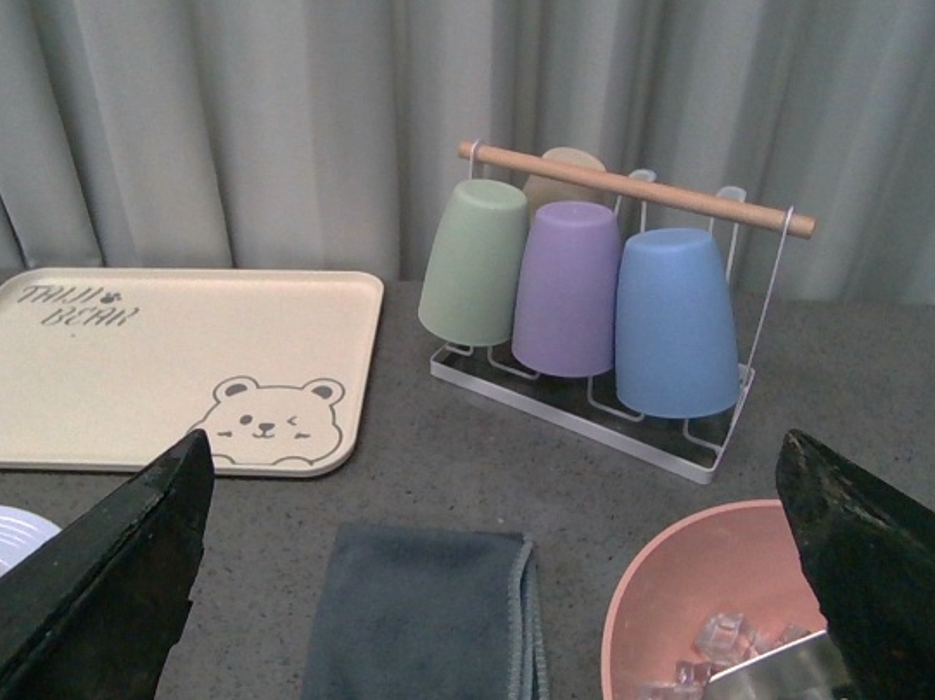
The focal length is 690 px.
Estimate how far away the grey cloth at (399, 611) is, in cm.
38.0
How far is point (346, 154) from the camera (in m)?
0.645
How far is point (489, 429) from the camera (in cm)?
51.5
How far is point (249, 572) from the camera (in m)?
0.410
